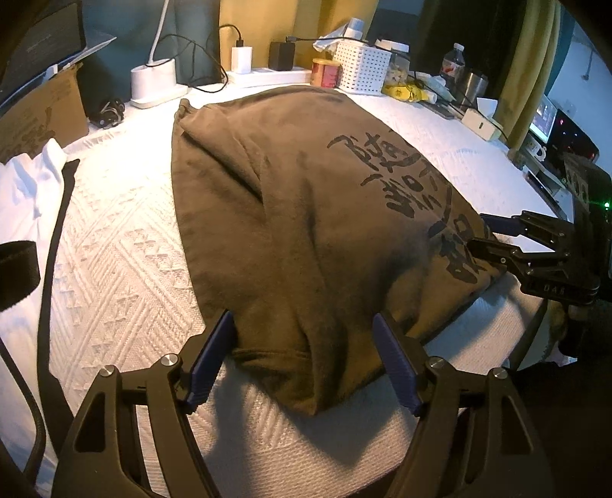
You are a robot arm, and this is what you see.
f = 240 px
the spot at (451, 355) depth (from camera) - 4.8 in
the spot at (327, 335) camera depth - 3.9 in
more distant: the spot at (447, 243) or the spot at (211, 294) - the spot at (447, 243)
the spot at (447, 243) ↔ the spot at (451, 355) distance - 3.4 in
